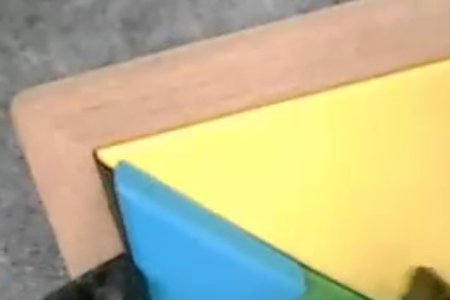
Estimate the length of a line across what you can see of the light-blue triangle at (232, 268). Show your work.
True span ≈ 2.2 cm
Opposite edges: (149, 292), (281, 255)
Apparent span = √((281 − 149)² + (292 − 255)²) = 137 px
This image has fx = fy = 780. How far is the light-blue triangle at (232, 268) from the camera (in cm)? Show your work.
Depth = focal length × true span / apparent span = 780 × 2.2 / 137 = 12.5 cm
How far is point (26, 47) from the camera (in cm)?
12.2
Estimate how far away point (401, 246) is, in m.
0.128
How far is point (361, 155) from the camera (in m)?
0.121
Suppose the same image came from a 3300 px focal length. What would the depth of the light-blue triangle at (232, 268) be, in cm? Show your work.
Depth = focal length × true span / apparent span = 3300 × 2.2 / 137 = 53.0 cm
